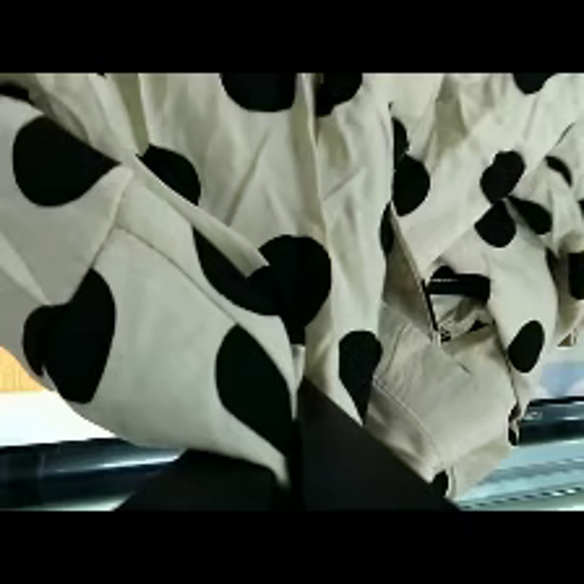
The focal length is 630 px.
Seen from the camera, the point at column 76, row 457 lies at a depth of 30.1 cm.
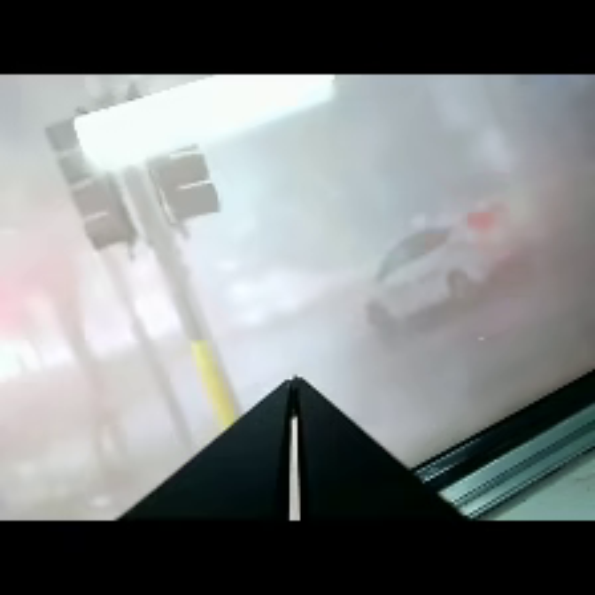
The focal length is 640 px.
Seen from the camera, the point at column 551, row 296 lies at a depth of 60.8 cm.
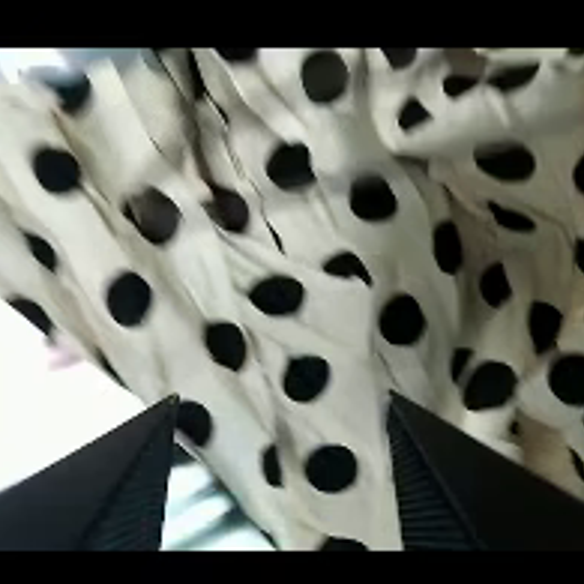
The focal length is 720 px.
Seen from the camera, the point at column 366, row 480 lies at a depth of 33.9 cm.
